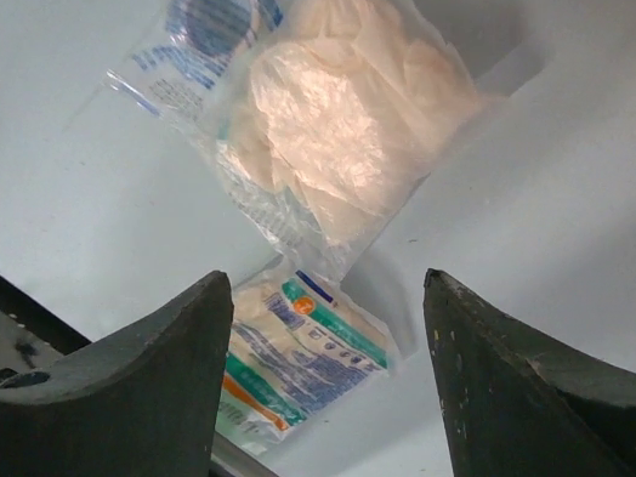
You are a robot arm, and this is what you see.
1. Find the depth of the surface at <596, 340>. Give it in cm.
Roughly 27.0 centimeters from the viewpoint.
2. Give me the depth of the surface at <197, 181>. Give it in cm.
Roughly 24.8 centimeters from the viewpoint.
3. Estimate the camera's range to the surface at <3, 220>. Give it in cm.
Roughly 26.7 centimeters from the viewpoint.
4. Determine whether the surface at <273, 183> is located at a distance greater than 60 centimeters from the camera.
no
